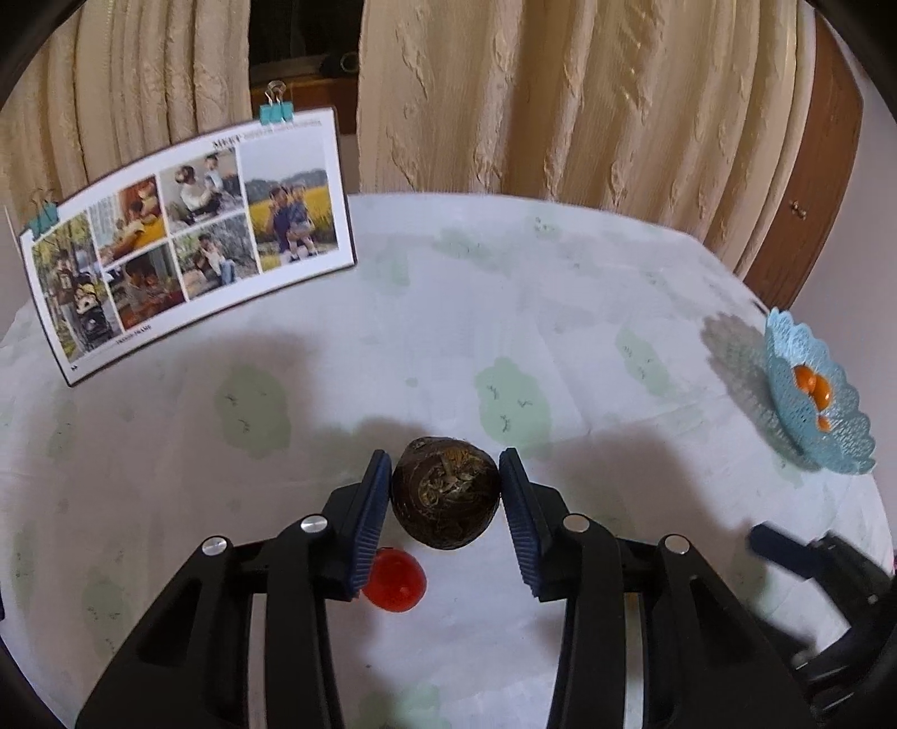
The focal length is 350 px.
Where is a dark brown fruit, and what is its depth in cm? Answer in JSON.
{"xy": [444, 491], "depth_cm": 10.9}
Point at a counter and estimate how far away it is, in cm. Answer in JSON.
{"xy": [505, 314], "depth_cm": 25.6}
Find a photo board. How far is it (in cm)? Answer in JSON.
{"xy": [185, 236], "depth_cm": 18.9}
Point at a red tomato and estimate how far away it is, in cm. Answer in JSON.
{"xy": [394, 581], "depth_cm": 11.2}
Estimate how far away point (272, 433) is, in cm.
17.1
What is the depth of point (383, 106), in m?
0.431
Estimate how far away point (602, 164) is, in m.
0.545
